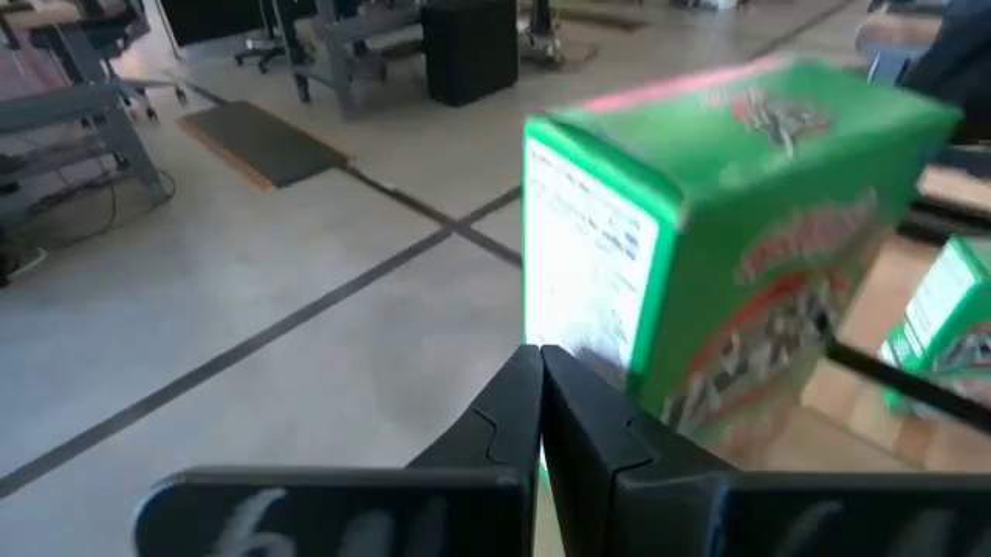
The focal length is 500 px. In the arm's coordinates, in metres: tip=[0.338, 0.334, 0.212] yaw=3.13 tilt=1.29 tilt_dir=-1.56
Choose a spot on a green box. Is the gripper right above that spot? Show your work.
Green box: pixel (720, 180)
Going straight down, the gripper lands at: (545, 370)
Offset right in the picture: about 0.023 m
Offset up in the picture: about -0.015 m, ignoring height (the point only appears above the landing spot because of the viewpoint)
Picture right, in the arm's axes = (cos(yaw), sin(yaw)) = (cos(3.13), sin(3.13)) = (-1.000, 0.012)
Picture up, in the arm's axes = (-sin(yaw), cos(yaw)) = (-0.012, -1.000)
Move = offset right * picture right + offset up * picture up = 0.023 * (-1.000, 0.012) + (-0.015) * (-0.012, -1.000) = (-0.023, 0.015) m
Goal = tip + move = (0.338, 0.334) + (-0.023, 0.015) = (0.315, 0.349) m
Length of the move = sqrt((-0.023)^2 + 0.015^2) = 0.027 m
Lined up (within 0.02 m)? 0.027 >= 0.02, so no
